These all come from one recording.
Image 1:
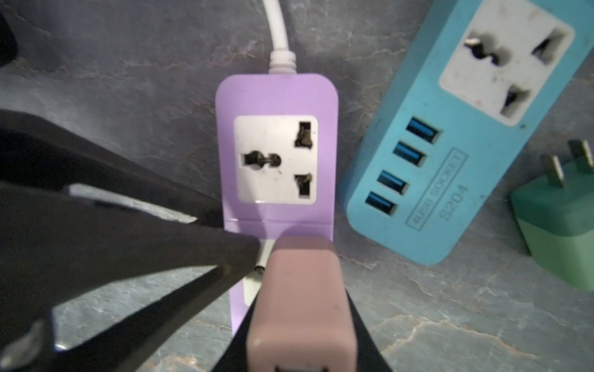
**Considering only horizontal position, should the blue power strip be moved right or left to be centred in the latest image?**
Left.

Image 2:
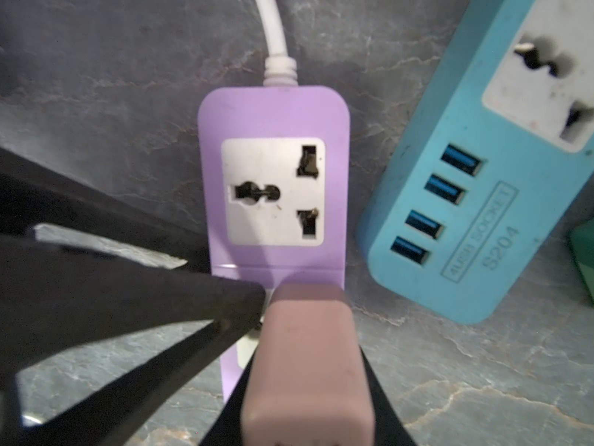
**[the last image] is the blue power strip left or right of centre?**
Right.

